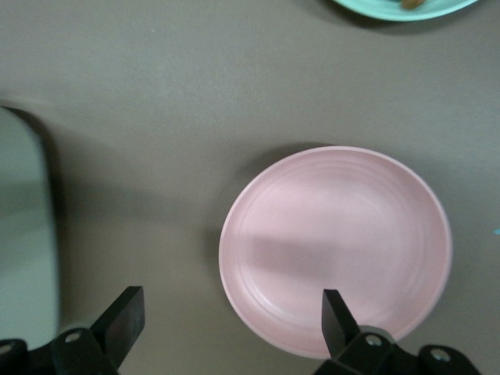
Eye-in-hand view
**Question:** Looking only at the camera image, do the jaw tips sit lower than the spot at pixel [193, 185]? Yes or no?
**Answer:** yes

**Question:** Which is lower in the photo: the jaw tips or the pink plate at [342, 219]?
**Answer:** the jaw tips

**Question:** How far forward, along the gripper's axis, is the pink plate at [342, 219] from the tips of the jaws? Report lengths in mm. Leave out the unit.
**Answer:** 117

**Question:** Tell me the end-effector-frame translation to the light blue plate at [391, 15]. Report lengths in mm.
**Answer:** right: 114, up: 187, forward: 76

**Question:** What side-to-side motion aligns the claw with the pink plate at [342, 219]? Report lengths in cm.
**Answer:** right: 9

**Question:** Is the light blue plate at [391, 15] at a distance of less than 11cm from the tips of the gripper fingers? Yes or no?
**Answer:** no

